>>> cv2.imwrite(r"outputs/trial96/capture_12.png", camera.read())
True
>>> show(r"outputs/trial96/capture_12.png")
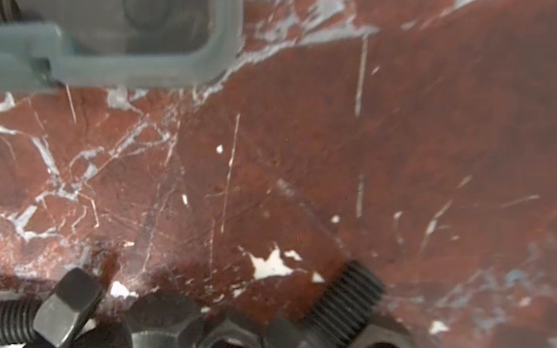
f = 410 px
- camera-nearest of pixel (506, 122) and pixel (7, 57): pixel (7, 57)
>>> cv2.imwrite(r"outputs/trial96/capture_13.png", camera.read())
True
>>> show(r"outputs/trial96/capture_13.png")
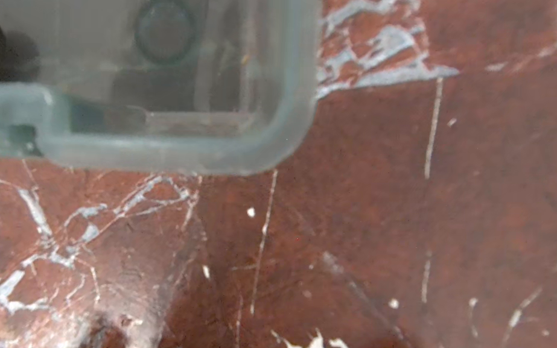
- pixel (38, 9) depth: 93 millimeters
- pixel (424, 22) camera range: 105 millimeters
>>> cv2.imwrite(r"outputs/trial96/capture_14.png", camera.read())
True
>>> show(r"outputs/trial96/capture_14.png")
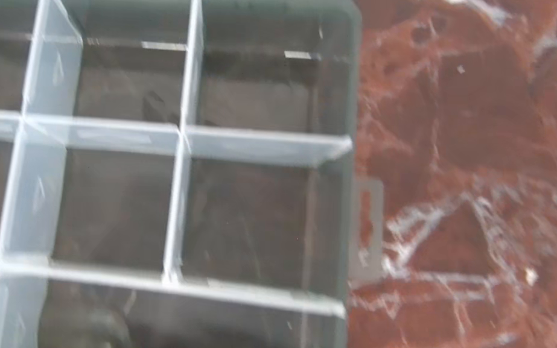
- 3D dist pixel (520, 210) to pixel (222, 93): 168 millimeters
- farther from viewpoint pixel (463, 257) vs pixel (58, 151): pixel (463, 257)
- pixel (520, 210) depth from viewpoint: 251 millimeters
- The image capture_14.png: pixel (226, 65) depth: 237 millimeters
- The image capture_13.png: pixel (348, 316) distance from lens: 109 millimeters
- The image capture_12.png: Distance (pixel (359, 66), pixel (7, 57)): 95 millimeters
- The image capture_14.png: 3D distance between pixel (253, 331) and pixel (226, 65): 139 millimeters
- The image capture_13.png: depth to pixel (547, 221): 111 millimeters
